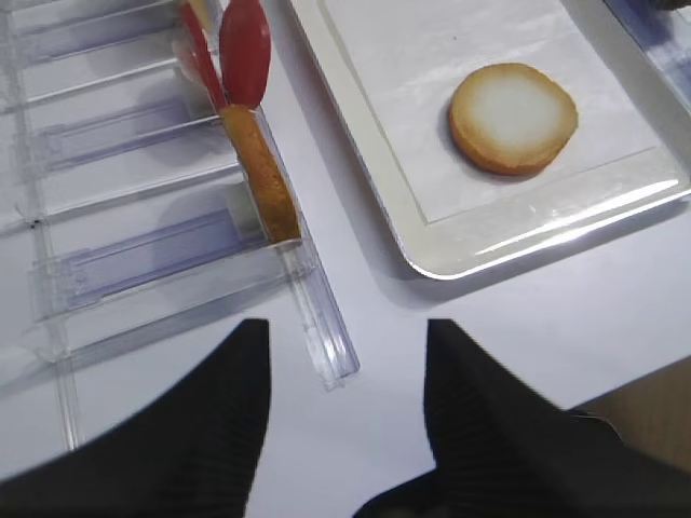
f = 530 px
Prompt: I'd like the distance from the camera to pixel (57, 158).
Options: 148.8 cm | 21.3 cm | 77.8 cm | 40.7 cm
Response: 40.7 cm

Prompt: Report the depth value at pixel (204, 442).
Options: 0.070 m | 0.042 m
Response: 0.070 m

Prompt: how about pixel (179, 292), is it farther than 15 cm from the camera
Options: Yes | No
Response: Yes

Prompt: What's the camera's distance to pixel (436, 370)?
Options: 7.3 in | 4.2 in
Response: 4.2 in

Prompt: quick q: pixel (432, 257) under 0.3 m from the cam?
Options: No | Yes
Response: No

